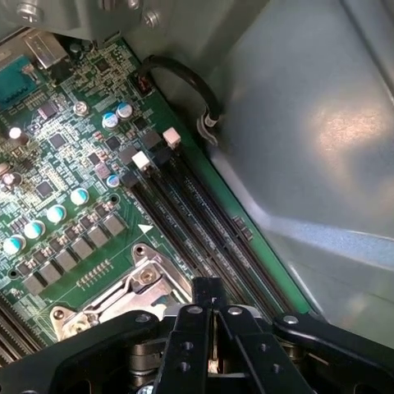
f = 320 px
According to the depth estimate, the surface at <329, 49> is 7 cm from the camera.
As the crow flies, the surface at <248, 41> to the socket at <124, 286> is 14 cm.
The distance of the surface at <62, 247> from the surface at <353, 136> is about 15 cm.
